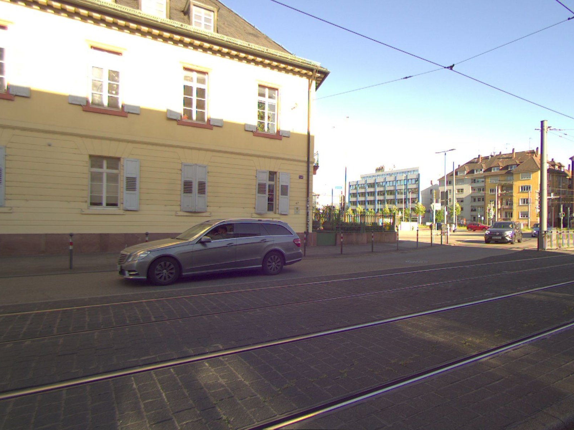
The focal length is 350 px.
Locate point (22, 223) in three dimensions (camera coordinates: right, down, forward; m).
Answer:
(-9.40, 0.30, 13.07)

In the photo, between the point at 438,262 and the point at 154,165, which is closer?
the point at 438,262

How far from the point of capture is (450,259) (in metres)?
12.1

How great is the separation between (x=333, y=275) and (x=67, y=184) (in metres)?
10.9

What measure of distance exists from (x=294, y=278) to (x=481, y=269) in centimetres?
552

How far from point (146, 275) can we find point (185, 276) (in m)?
1.63

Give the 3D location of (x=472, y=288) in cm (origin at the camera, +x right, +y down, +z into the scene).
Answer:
(379, 144, 701)

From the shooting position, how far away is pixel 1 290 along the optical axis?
755 cm

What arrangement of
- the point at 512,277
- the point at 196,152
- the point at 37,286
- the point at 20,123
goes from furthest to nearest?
the point at 196,152, the point at 20,123, the point at 512,277, the point at 37,286

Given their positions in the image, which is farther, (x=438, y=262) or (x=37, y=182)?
(x=37, y=182)

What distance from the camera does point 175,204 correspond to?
15515 mm

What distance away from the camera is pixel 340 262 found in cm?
1179

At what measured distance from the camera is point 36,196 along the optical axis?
1324cm

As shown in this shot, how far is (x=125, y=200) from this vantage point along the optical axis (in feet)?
47.7

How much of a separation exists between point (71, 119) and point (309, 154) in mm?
10481

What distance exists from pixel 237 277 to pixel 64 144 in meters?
9.28

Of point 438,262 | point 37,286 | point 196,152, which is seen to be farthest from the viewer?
point 196,152

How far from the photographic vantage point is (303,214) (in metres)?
18.5

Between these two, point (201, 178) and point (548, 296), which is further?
point (201, 178)

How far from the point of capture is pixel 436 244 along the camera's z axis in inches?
782

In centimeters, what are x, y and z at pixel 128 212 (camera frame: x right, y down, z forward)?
(-638, -10, 1463)

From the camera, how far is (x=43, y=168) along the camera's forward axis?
13.3m

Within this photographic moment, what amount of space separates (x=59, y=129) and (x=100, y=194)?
2.60 metres
